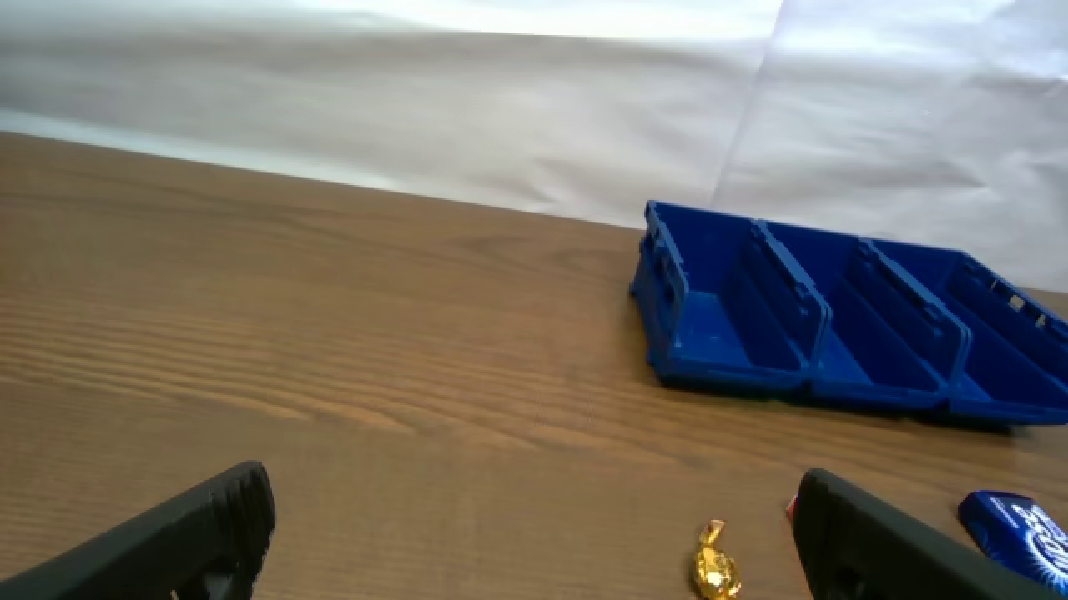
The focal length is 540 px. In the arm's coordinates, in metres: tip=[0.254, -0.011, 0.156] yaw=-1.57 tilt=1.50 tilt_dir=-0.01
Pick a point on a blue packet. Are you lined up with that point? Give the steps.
Blue packet: pixel (1018, 535)
Going straight down, the gripper lands: below the picture
Error right in the picture ≈ 0.285 m
Error up in the picture ≈ 0.136 m
Picture right, in the arm's axes = (cos(yaw), sin(yaw)) = (cos(-1.57), sin(-1.57)) = (0.001, -1.000)
Picture up, in the arm's axes = (-sin(yaw), cos(yaw)) = (1.000, 0.001)
Move = error right * picture right + error up * picture up = 0.285 * (0.001, -1.000) + 0.136 * (1.000, 0.001) = (0.136, -0.285) m
New position = tip + move = (0.254, -0.011) + (0.136, -0.285) = (0.390, -0.296) m
Distance to move = sqrt(0.136^2 + (-0.285)^2) = 0.316 m
Lined up (within 0.02 m)? 0.316 >= 0.02, so no
